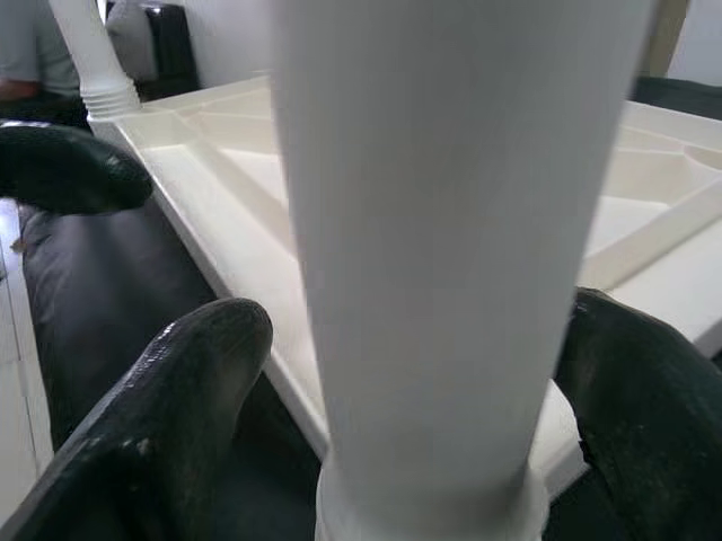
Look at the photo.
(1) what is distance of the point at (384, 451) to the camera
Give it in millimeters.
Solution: 70 millimeters.
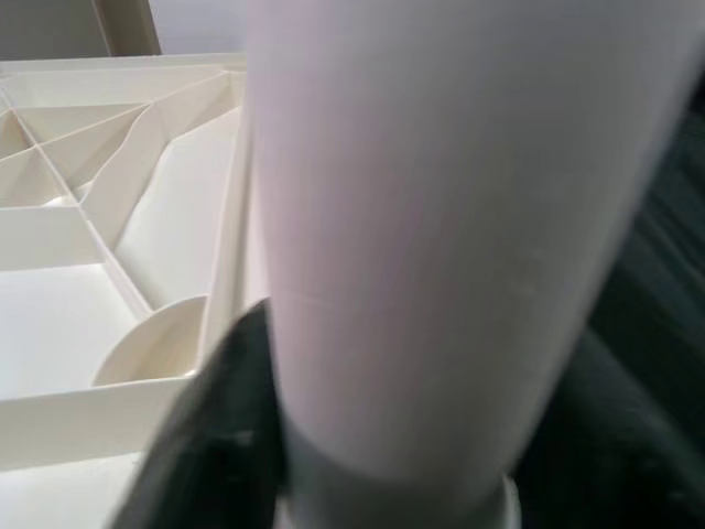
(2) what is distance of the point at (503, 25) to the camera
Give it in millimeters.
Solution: 39 millimeters.
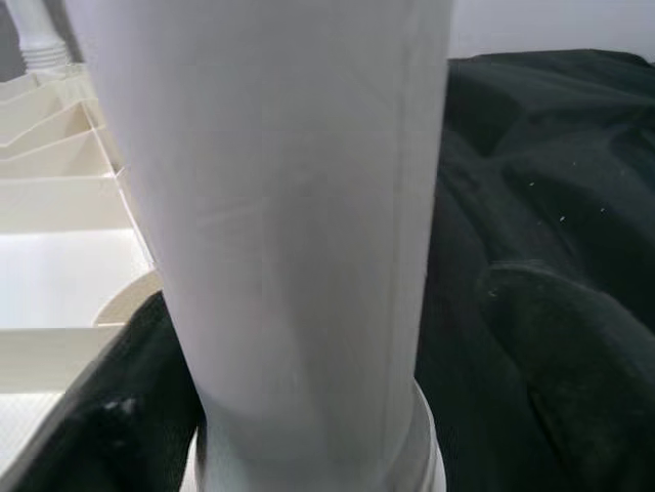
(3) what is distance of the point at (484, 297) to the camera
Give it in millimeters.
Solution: 88 millimeters.
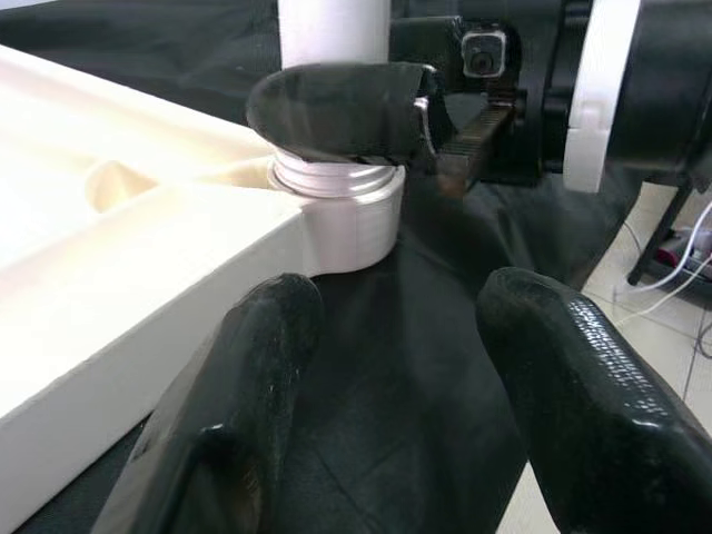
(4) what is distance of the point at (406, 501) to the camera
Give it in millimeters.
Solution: 110 millimeters.
